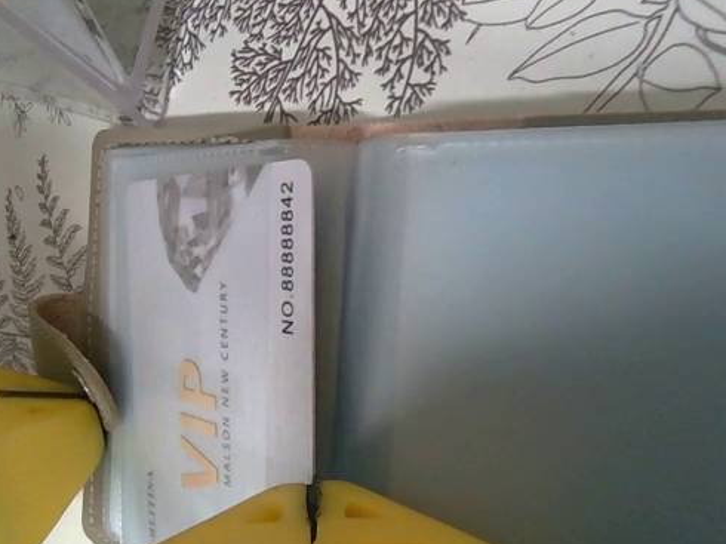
[request] Vertically, in the tool's frame, how far is it from the tool tip's line to the holder at pixel (48, 11)?
[reply] 74 millimetres up
[request] The holder at pixel (48, 11) — left of the gripper or not? Write 1 for yes and 0 for no.
[reply] 1
[request] Still short of the holder at pixel (48, 11) after the jaws advance 43 millimetres straight ahead? Write 1 for yes and 0 for no.
[reply] 1
